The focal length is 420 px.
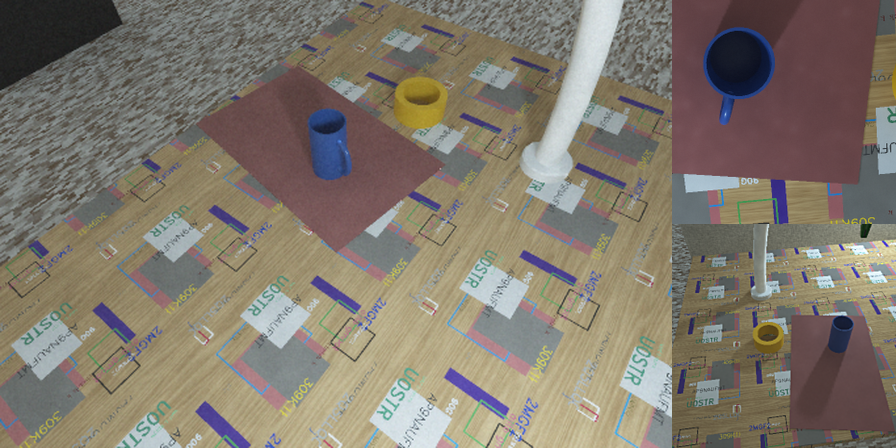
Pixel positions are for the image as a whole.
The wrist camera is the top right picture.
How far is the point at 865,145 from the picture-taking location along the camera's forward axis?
552 millimetres

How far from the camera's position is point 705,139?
52.0 centimetres

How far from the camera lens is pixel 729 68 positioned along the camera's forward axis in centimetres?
50.4

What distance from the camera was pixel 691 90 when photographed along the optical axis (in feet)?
1.662

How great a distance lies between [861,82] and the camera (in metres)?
0.534
